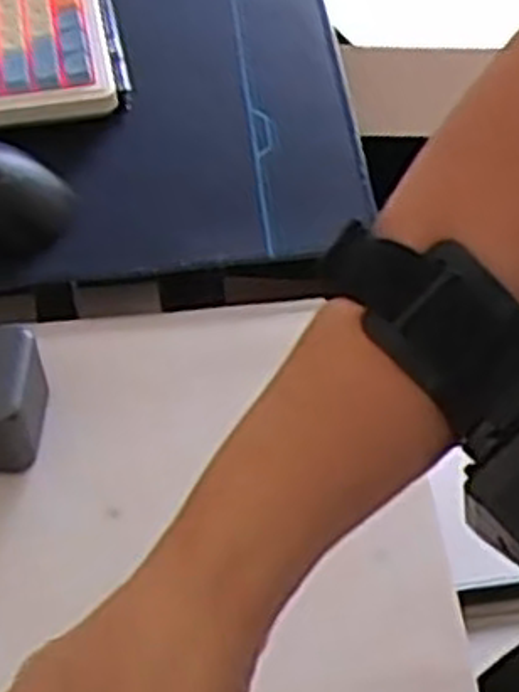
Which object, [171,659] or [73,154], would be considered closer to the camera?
[171,659]

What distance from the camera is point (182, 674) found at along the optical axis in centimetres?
29.2

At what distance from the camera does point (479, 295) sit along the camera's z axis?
293mm

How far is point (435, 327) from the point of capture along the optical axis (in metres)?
0.294

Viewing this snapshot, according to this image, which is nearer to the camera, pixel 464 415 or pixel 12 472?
pixel 464 415

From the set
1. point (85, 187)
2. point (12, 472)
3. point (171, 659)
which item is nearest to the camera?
point (171, 659)

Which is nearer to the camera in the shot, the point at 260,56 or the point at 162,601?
the point at 162,601

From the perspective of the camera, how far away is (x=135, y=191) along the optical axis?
0.624 metres

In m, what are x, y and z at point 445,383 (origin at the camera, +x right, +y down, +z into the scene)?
(0.051, 0.010, 0.299)

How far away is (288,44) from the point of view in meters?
0.691

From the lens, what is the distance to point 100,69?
65.0 centimetres

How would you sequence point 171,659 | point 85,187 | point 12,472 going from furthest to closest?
point 85,187 → point 12,472 → point 171,659

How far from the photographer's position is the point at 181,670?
29.2 cm

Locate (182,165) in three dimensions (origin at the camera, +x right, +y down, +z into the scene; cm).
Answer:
(-4.6, -10.9, 64.2)

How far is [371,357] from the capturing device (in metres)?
0.293

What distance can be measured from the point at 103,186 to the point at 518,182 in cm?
37.9

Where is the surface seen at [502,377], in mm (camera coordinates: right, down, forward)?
(67, 8, 301)

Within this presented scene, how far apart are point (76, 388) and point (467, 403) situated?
0.295 meters

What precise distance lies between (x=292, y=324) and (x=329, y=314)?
0.267m

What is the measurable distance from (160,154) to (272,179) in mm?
77

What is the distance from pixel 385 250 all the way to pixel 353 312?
0.021 m

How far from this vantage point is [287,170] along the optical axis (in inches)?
24.46

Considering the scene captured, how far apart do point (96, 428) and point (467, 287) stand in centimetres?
29.3
